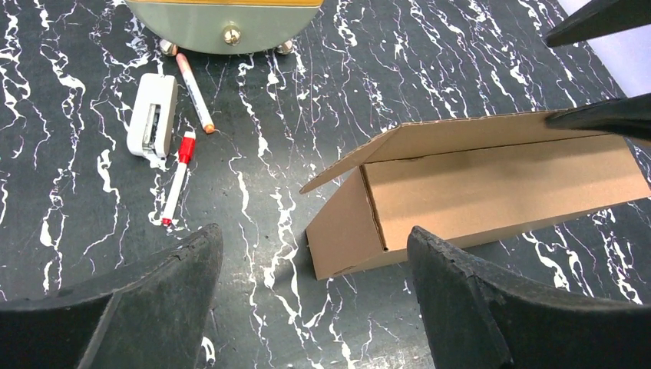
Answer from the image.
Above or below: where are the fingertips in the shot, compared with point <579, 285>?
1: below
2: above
2: above
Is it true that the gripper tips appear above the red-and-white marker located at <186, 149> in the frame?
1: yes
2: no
2: no
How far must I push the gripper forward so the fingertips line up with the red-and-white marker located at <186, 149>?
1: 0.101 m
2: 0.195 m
2: 0.195 m
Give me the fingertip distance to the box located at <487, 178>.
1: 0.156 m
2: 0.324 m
1: 0.156 m
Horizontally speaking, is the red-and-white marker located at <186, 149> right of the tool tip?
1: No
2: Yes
1: No
